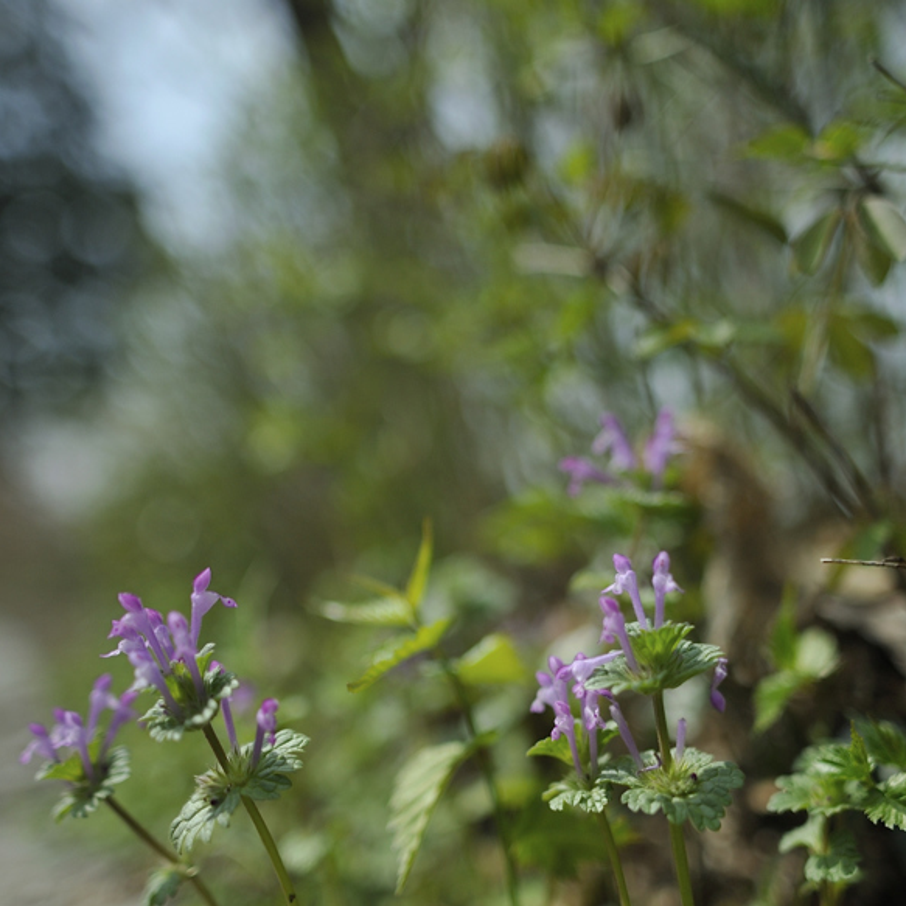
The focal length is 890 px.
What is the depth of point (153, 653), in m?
0.148
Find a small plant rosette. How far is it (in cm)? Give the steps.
Pixel: (236, 787)
Opposite edges: (170, 838), (305, 735)
Size in the image = √((305 - 170)² + (838 - 735)²) = 170 px
Actual size ≈ 2.8 cm
Depth = focal length × actual size / size in the image = 890 × 2.8 / 170 = 14.7 cm
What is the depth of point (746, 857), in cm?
24.5
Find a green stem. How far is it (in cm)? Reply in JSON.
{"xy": [504, 850], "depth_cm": 18.0}
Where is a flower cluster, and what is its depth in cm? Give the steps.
Pixel: (173, 661)
Opposite edges: (129, 592), (190, 729)
Size in the image = √((190 - 129)² + (729 - 592)²) = 150 px
Actual size ≈ 2.5 cm
Depth = focal length × actual size / size in the image = 890 × 2.5 / 150 = 14.8 cm
